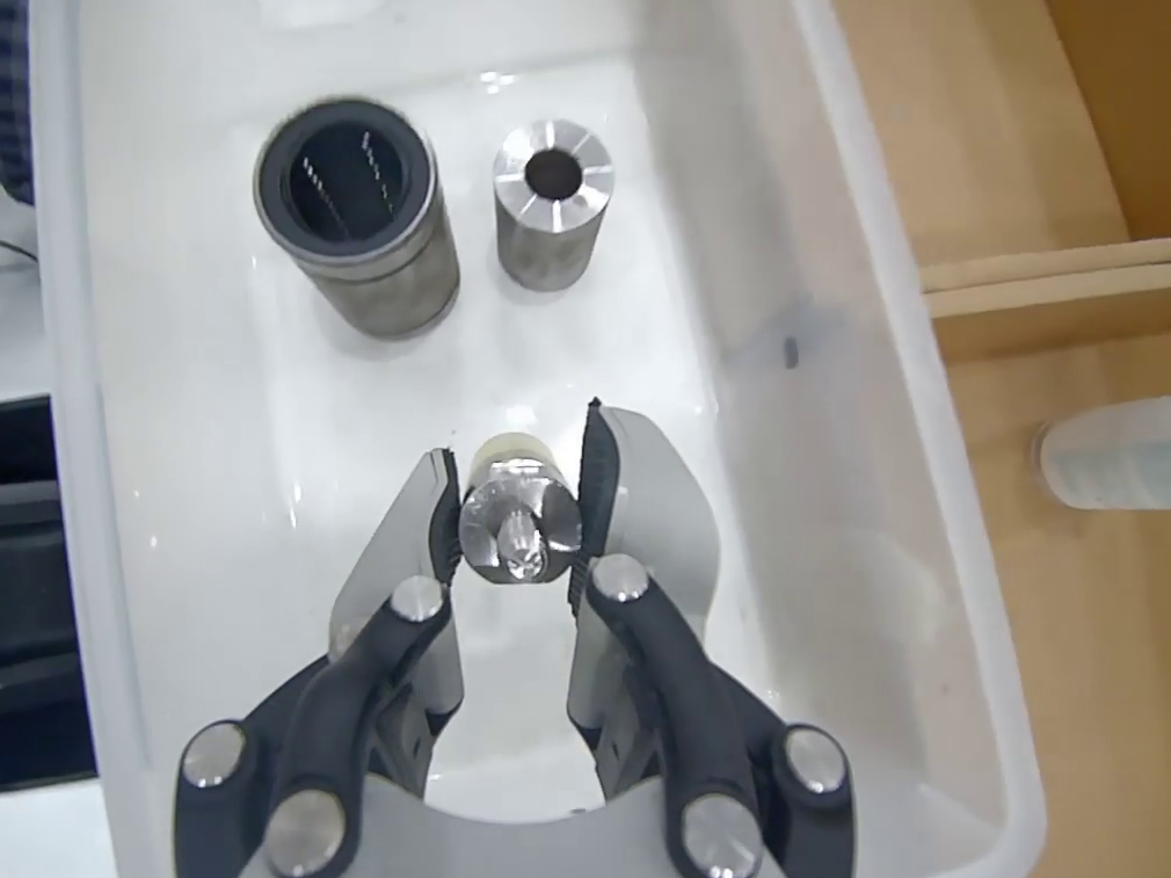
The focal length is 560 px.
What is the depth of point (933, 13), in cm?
23.4
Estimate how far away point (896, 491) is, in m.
0.13
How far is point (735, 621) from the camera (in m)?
0.21
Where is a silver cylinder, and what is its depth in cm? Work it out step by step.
Location: (554, 175)
Edges: (495, 205), (606, 205)
Apparent size = 606 - 495 = 111 px
Physical size: about 3.5 cm
Distance from the camera = focal length * physical size / apparent size = 560 * 3.5 / 111 = 17.7 cm
